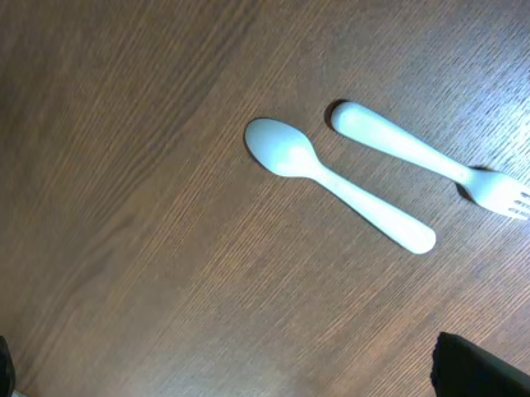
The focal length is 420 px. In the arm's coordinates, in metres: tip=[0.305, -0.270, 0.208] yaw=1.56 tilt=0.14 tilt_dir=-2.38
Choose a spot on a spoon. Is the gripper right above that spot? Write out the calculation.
Spoon: at (280, 146)
Where the gripper would land: (243, 160)
Gap right in the image: about 0.026 m
Gap up in the image: about 0.012 m
Image right, in the arm's axes = (cos(yaw), sin(yaw)) = (cos(1.56), sin(1.56)) = (0.011, 1.000)
Image up, in the arm's axes = (-sin(yaw), cos(yaw)) = (-1.000, 0.011)
Move = gap right * image right + gap up * image up = 0.026 * (0.011, 1.000) + 0.012 * (-1.000, 0.011) = (-0.012, 0.026) m
New position = tip + move = (0.305, -0.270) + (-0.012, 0.026) = (0.293, -0.244) m
Length of the move = sqrt((-0.012)^2 + 0.026^2) = 0.029 m
Lined up (within 0.02 m)? 0.029 >= 0.02, so no
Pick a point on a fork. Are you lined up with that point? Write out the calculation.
Fork: at (501, 194)
Where the gripper would land: (243, 160)
Gap right in the image: about 0.175 m
Gap up in the image: about -0.017 m
Image right, in the arm's axes = (cos(yaw), sin(yaw)) = (cos(1.56), sin(1.56)) = (0.011, 1.000)
Image up, in the arm's axes = (-sin(yaw), cos(yaw)) = (-1.000, 0.011)
Move = gap right * image right + gap up * image up = 0.175 * (0.011, 1.000) + (-0.017) * (-1.000, 0.011) = (0.019, 0.175) m
New position = tip + move = (0.305, -0.270) + (0.019, 0.175) = (0.324, -0.095) m
Length of the move = sqrt(0.019^2 + 0.175^2) = 0.176 m
Lined up (within 0.02 m)? 0.176 >= 0.02, so no
